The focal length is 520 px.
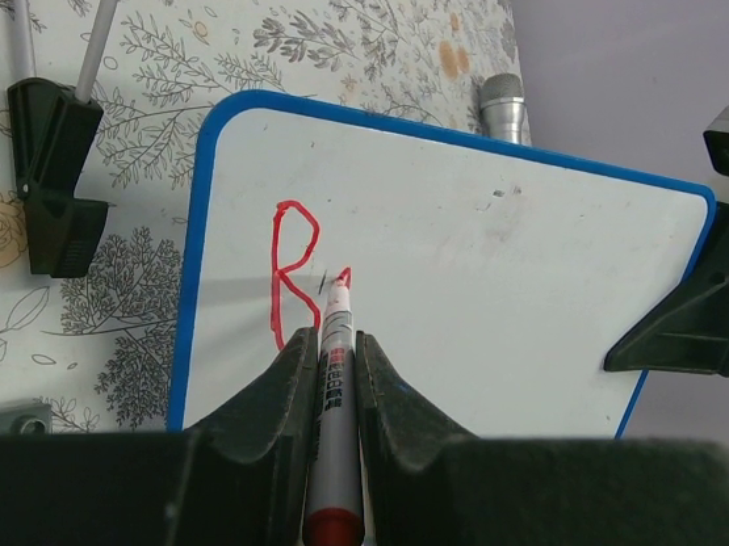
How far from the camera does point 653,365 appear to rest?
318 millimetres

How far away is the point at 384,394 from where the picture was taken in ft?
0.311

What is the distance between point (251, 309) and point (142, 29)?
0.149m

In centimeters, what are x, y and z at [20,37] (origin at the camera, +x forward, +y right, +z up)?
(18.9, -13.1, 9.0)

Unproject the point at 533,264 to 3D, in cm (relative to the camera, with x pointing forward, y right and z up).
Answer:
(24.9, 8.0, 0.4)

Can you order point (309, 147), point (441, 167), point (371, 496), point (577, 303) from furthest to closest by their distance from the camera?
1. point (577, 303)
2. point (441, 167)
3. point (309, 147)
4. point (371, 496)

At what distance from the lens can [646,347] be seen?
0.313 metres

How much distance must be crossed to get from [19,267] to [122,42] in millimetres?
112

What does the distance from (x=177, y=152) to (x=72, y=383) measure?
117mm

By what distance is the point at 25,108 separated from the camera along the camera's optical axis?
18.0 centimetres

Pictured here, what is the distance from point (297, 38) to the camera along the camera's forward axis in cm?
33.0

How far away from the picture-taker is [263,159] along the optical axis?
17.1cm

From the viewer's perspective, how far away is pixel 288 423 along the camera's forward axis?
8.1 cm

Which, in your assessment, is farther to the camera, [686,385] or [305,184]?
[686,385]

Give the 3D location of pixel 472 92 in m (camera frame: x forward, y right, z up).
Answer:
(0.566, 0.117, 0.196)

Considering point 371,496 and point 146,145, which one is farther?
point 146,145

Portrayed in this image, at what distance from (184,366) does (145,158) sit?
0.104 metres

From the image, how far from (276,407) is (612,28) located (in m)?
0.780

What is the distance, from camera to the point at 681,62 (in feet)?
2.177

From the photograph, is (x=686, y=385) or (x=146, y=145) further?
(x=686, y=385)

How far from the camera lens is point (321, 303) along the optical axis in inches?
8.00

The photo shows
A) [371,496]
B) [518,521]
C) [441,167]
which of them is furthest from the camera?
[441,167]

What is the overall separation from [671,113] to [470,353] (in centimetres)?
60.0
